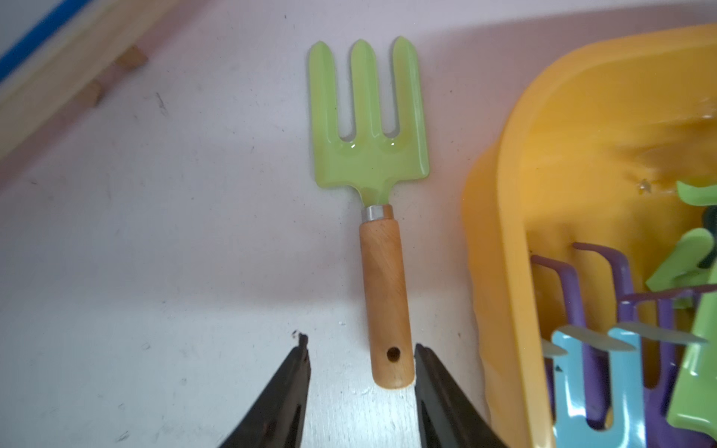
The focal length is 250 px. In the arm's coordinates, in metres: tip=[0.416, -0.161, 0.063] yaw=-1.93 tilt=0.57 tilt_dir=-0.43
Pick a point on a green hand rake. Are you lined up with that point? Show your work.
Green hand rake: at (380, 251)
Going straight down, the gripper lands at: (355, 320)
Offset right in the image ≈ 0.013 m
Offset up in the image ≈ 0.038 m
Image right, in the arm's axes = (cos(yaw), sin(yaw)) = (cos(-1.93), sin(-1.93)) = (-0.352, -0.936)
Image up, in the arm's axes = (-sin(yaw), cos(yaw)) = (0.936, -0.352)
Move = offset right × image right + offset up × image up = 0.013 × (-0.352, -0.936) + 0.038 × (0.936, -0.352) = (0.031, -0.026) m
Target = tip + move = (0.416, -0.161) + (0.031, -0.026) = (0.447, -0.187) m
Distance to move = √(0.031² + (-0.026)²) = 0.040 m
Lined up (within 0.02 m)? 0.040 ≥ 0.02, so no
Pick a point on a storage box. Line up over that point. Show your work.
Storage box: at (511, 217)
Going straight down, the gripper lands at: (355, 320)
Offset right in the image ≈ 0.052 m
Offset up in the image ≈ 0.050 m
Image right, in the arm's axes = (cos(yaw), sin(yaw)) = (cos(-1.93), sin(-1.93)) = (-0.352, -0.936)
Image up, in the arm's axes = (-sin(yaw), cos(yaw)) = (0.936, -0.352)
Move = offset right × image right + offset up × image up = 0.052 × (-0.352, -0.936) + 0.050 × (0.936, -0.352) = (0.028, -0.066) m
Target = tip + move = (0.416, -0.161) + (0.028, -0.066) = (0.444, -0.227) m
Distance to move = √(0.028² + (-0.066)²) = 0.072 m
Lined up already (within 0.02 m)? 0.072 ≥ 0.02, so no
